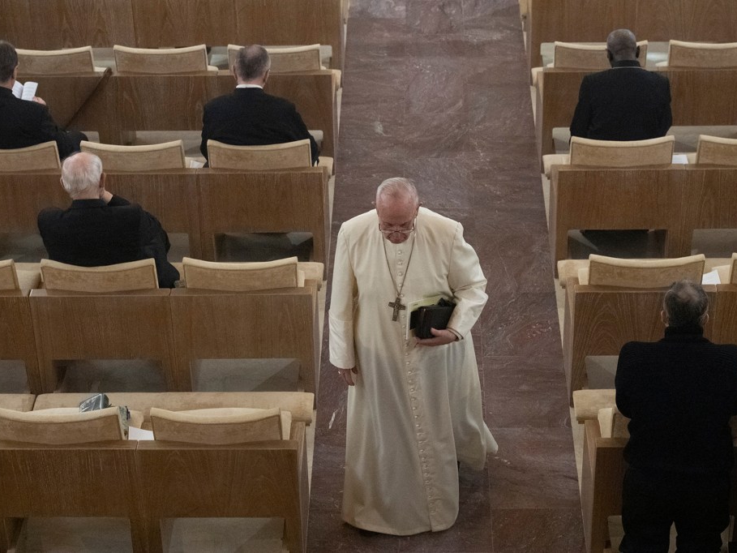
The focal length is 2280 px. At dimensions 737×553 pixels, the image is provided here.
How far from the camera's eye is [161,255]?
1024 cm

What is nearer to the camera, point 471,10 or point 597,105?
point 597,105

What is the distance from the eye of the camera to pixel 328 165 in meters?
12.7

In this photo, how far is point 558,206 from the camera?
458 inches

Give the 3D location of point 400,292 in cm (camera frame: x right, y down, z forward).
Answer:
(11, 6, 827)

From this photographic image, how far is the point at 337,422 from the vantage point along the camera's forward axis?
10304mm

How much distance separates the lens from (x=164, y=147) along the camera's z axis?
11550mm

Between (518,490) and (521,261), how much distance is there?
2.93 m

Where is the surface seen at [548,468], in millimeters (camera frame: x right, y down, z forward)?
(761, 811, 9652)

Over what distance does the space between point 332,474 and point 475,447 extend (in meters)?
0.78

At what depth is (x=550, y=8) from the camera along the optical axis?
1551 cm

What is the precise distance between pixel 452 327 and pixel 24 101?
449 cm

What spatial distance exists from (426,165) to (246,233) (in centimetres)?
160

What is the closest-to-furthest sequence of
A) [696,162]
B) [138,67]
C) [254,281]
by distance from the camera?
[254,281]
[696,162]
[138,67]

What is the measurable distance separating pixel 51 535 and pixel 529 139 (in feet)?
19.7

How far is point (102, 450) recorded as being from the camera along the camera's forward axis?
8.07 m

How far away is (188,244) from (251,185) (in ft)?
3.84

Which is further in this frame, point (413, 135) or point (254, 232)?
point (413, 135)

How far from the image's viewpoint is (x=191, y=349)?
9.96 meters

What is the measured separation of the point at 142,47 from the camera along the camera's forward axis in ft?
53.4

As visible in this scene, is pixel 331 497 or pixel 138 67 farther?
pixel 138 67

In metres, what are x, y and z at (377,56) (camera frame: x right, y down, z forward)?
(0.06, -1.58, 16.36)

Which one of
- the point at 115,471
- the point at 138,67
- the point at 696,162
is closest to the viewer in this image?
the point at 115,471
